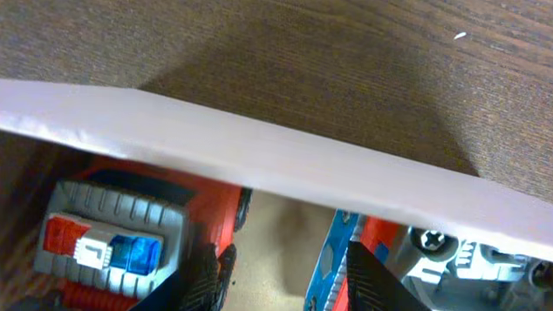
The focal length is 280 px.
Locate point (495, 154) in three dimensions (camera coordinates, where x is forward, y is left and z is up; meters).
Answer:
(0.150, -0.117, 0.000)

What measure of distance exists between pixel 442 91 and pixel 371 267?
11.1cm

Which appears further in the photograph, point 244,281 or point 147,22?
point 244,281

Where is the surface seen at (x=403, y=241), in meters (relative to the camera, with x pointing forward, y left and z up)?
(0.092, -0.041, -0.028)

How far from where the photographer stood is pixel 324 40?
0.443 feet

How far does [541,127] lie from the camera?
5.83 inches

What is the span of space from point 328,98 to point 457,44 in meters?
0.068

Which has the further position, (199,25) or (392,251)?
(199,25)

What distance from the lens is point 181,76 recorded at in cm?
13.6

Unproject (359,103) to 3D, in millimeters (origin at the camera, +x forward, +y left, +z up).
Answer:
(142, -42, 26)

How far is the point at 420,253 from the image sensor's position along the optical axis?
89mm

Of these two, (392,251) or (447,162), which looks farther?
(447,162)

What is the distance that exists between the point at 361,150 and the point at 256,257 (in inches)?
3.15

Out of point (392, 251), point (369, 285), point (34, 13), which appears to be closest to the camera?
point (369, 285)

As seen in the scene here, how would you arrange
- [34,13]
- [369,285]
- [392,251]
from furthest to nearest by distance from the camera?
[34,13] > [392,251] > [369,285]

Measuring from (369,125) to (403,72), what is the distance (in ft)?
0.100

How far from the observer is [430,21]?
0.444 feet

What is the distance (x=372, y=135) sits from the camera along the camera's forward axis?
145mm

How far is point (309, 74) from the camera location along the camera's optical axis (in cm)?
13.8

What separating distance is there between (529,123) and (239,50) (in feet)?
0.506

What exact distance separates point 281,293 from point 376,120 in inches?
4.27

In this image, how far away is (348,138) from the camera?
0.144m

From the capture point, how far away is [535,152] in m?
0.151
